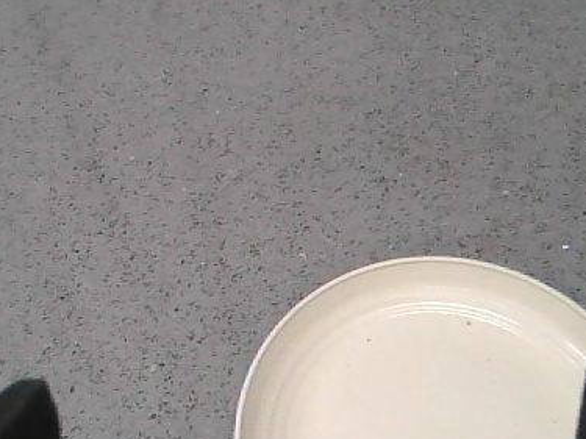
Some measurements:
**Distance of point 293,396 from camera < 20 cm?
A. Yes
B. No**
B

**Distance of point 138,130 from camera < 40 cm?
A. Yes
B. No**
B

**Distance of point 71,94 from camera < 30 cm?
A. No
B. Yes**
A

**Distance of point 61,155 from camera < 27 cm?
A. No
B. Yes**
A

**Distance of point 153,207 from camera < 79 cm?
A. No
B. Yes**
B

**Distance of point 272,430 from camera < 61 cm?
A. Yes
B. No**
A

